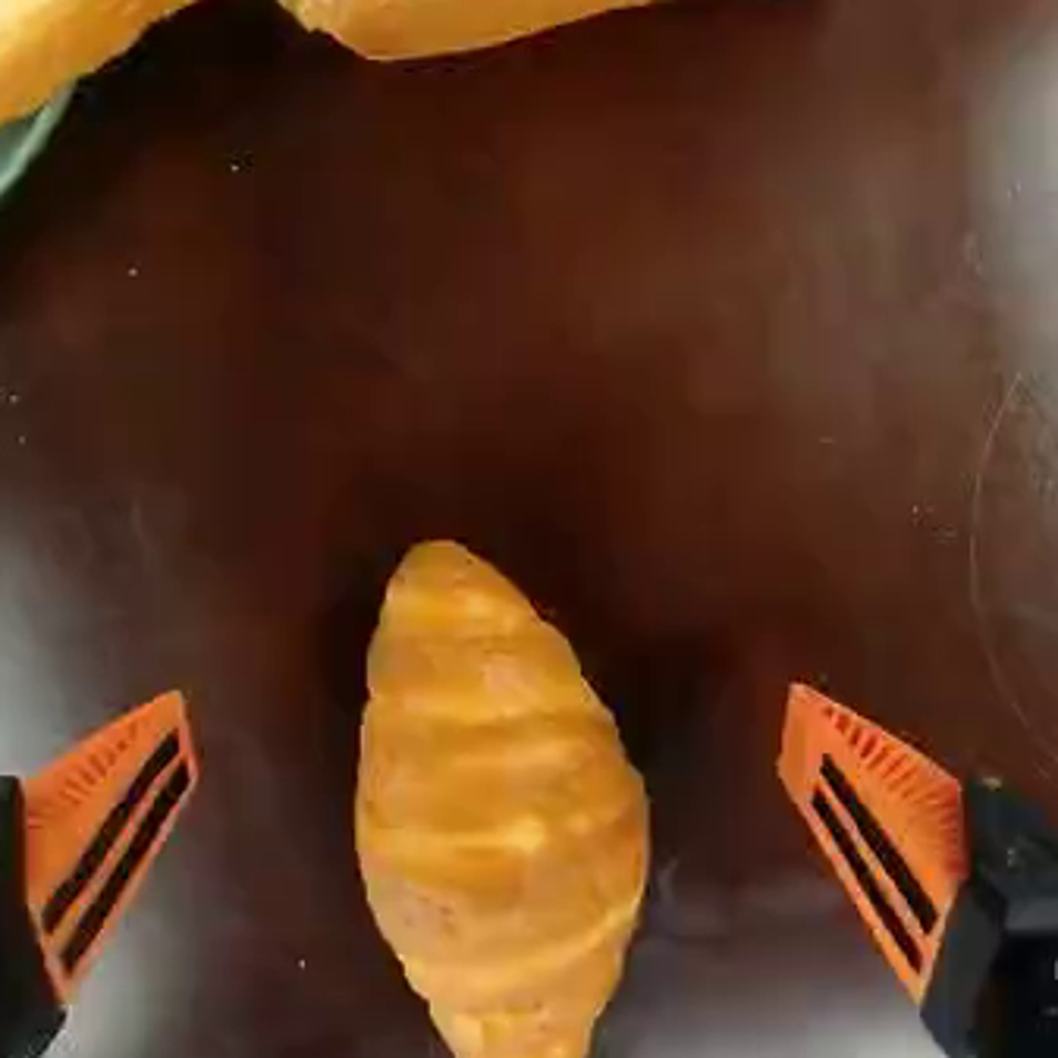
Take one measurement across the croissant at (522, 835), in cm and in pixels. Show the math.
Actual size: about 6.6 cm
Edge pixels: (357, 822), (648, 845)
Size in pixels = sqrt((648 - 357)^2 + (845 - 822)^2) = 292 px
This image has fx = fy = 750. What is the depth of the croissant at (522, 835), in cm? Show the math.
Depth = focal length * actual size / size in pixels = 750 * 6.6 / 292 = 17.0 cm
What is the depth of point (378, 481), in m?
0.190
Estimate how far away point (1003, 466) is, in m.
0.178
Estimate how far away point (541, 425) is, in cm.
18.5
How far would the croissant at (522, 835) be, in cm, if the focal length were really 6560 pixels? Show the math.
Depth = focal length * actual size / size in pixels = 6560 * 6.6 / 292 = 148.3 cm
